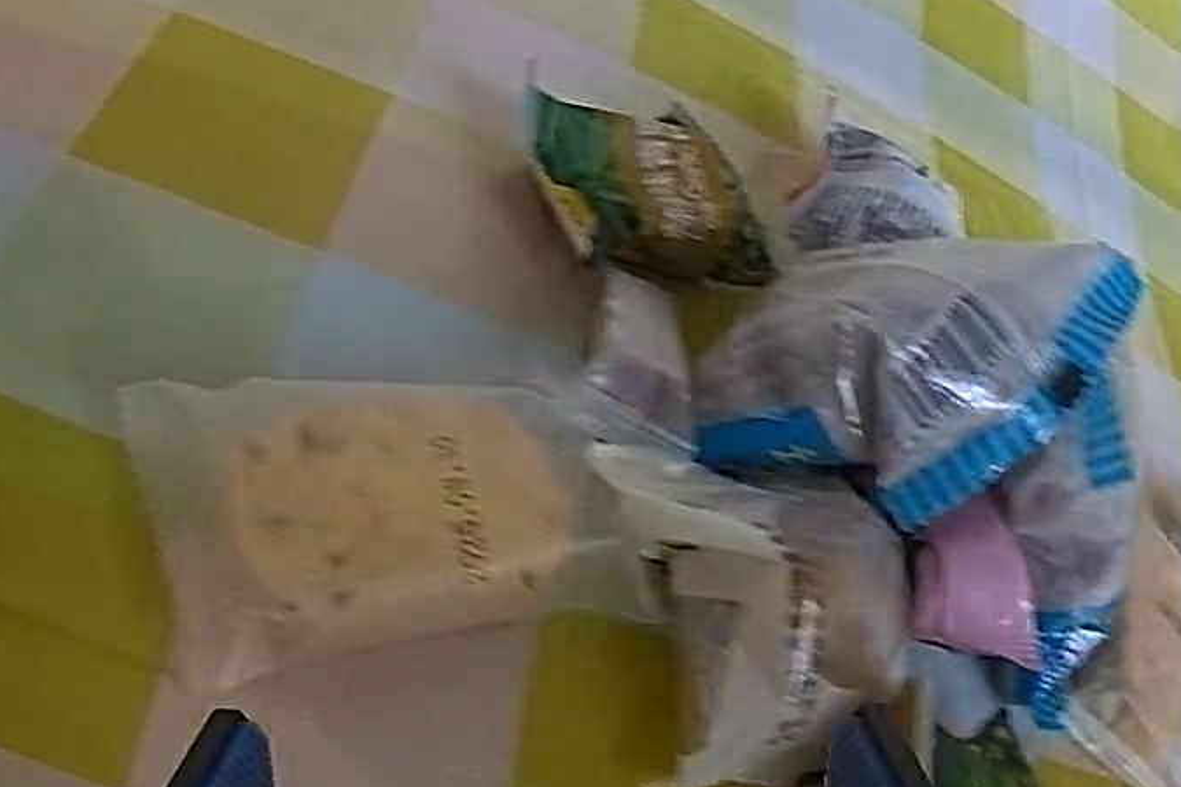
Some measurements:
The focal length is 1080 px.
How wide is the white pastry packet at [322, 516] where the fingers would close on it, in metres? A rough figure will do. Probably around 0.04 m.
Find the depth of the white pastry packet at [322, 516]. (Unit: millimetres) I'd say 161 mm.
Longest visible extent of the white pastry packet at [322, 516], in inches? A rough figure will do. About 3 in.
